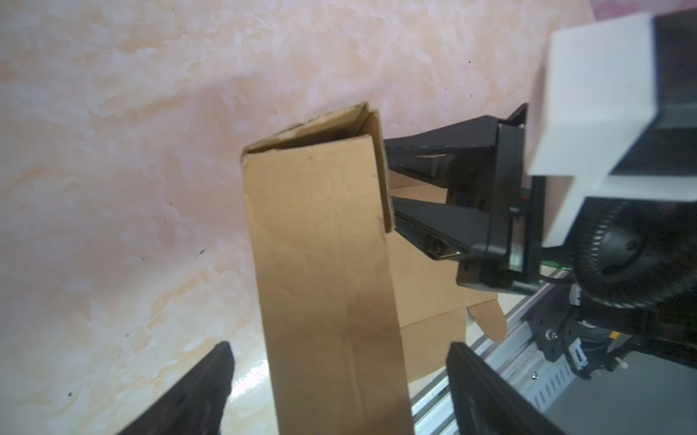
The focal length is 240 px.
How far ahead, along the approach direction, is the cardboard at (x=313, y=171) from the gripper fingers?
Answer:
around 22 mm
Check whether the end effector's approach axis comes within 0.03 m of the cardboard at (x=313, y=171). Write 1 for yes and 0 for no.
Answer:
0
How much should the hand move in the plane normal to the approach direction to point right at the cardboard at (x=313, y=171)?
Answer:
left: 10 mm, then up: 63 mm
